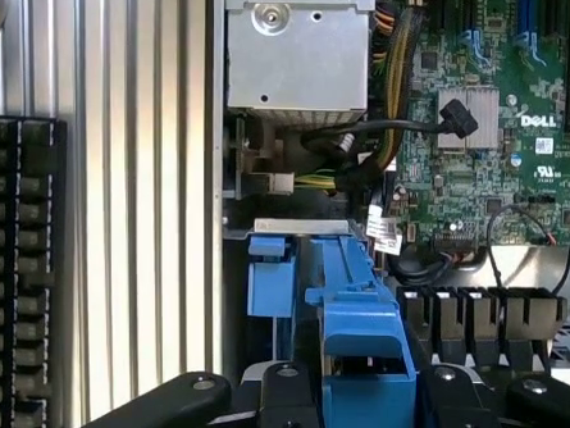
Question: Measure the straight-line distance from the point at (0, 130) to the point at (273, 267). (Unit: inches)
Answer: 10.0 in

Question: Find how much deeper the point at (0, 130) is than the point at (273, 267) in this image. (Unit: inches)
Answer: 5.2 in

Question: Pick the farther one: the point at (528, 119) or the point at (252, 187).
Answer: The point at (528, 119)

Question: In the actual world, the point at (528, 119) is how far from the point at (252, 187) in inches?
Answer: 9.0 in

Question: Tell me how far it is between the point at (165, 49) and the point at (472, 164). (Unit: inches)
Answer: 9.8 in

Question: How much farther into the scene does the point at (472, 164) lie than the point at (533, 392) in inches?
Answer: 10.5 in

